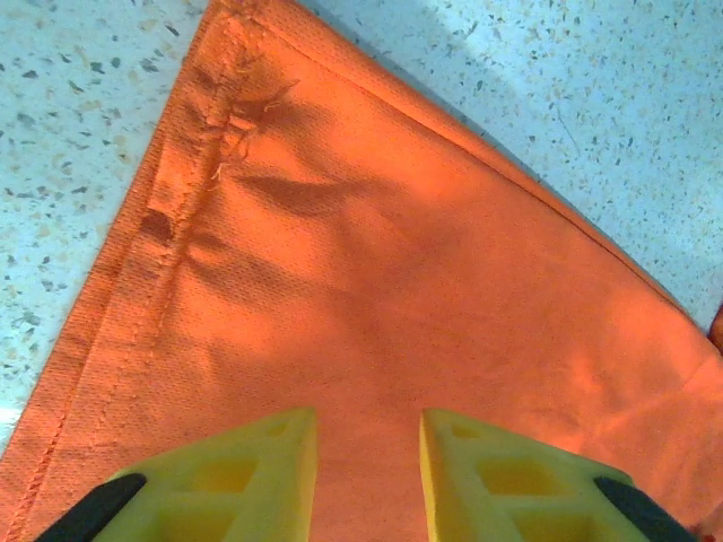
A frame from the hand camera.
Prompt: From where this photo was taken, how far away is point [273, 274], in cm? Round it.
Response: 15 cm

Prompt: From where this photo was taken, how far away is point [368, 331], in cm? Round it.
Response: 17 cm

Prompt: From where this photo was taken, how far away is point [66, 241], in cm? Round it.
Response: 12 cm

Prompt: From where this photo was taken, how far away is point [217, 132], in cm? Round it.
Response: 12 cm

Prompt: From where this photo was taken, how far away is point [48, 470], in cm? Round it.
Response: 13 cm

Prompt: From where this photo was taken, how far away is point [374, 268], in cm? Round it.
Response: 17 cm

